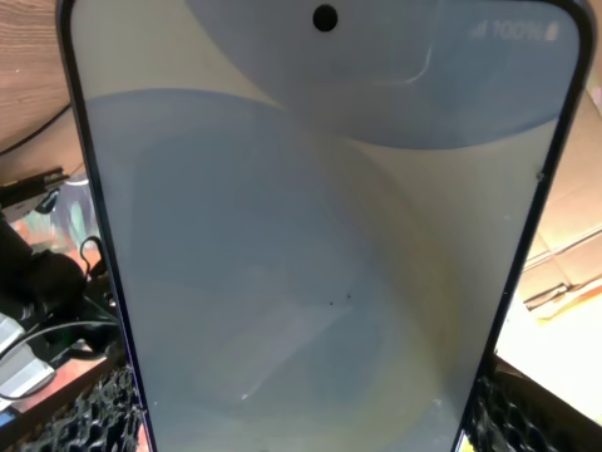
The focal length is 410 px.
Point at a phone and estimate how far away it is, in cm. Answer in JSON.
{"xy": [321, 138], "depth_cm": 6.3}
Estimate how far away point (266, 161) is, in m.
0.064
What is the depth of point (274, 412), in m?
0.089
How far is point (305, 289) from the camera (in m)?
0.075
